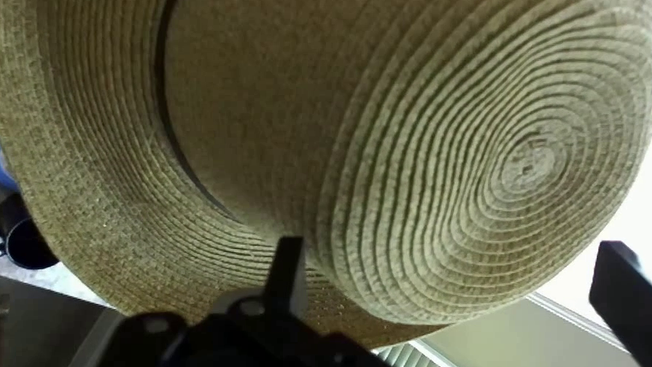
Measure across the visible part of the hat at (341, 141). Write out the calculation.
Actual size ≈ 23.1 cm
Edge pixels: (1, 141), (650, 141)
Apparent size = 650 − 1 = 649 px
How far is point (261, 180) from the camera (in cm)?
17.2
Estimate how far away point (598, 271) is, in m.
0.156
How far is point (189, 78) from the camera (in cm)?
18.3
